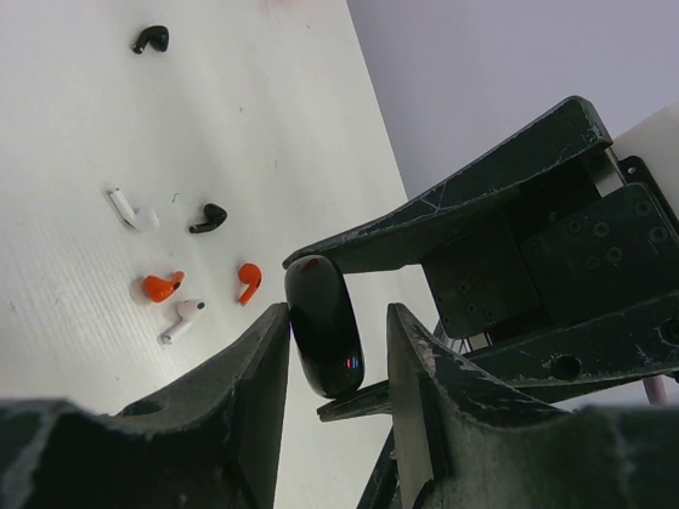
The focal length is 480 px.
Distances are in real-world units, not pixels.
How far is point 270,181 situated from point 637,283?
31.0cm

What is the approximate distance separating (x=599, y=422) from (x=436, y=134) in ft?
2.579

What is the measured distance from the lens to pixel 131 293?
261 mm

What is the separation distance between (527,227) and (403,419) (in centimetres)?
11.4

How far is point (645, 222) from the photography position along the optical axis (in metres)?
0.156

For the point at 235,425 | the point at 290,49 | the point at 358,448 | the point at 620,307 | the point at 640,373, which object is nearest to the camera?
the point at 235,425

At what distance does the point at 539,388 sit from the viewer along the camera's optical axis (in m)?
0.162

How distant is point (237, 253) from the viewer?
352mm

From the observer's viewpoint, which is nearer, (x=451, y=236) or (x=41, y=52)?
(x=451, y=236)

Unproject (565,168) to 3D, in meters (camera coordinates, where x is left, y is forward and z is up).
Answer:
(-0.082, 0.170, 0.031)

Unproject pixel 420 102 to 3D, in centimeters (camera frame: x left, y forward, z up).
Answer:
(-13.3, 77.3, 25.0)

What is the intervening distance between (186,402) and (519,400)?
5.4cm

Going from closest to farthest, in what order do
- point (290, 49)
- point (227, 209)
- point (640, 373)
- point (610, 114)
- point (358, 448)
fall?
1. point (640, 373)
2. point (227, 209)
3. point (358, 448)
4. point (290, 49)
5. point (610, 114)

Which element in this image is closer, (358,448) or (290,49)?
(358,448)

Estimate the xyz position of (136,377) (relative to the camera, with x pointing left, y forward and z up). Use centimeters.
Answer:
(10.8, 25.3, -6.5)

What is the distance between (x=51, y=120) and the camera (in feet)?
0.783

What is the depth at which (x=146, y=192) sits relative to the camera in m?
0.285

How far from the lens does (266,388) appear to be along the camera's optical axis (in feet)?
0.315

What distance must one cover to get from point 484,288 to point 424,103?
0.633 m

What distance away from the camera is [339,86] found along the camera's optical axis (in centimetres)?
60.7

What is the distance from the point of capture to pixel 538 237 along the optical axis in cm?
18.1

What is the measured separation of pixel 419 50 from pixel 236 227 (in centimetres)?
53.9

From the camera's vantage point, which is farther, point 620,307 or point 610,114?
point 610,114
